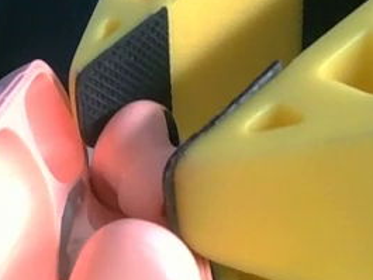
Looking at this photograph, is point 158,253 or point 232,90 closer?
point 158,253

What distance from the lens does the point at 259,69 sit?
11.6 centimetres

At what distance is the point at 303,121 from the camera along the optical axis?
65 mm

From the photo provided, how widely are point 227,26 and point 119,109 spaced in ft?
0.092

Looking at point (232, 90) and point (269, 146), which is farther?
point (232, 90)

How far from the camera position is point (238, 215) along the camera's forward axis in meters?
0.068

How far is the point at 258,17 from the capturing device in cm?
11.1

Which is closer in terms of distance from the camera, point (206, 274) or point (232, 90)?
point (206, 274)

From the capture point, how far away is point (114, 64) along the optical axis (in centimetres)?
9.3

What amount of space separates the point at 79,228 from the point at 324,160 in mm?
35

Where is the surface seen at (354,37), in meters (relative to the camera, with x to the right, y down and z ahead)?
(0.021, -0.013, 0.072)

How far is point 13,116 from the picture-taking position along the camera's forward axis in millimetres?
68

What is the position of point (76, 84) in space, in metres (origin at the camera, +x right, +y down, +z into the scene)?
(-0.018, -0.009, 0.089)

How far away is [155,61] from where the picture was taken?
9.8 cm

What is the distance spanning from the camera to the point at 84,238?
7.6 centimetres

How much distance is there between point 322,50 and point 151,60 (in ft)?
0.112

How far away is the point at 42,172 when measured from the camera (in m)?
0.072

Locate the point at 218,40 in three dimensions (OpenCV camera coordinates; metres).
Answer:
(0.006, -0.019, 0.106)
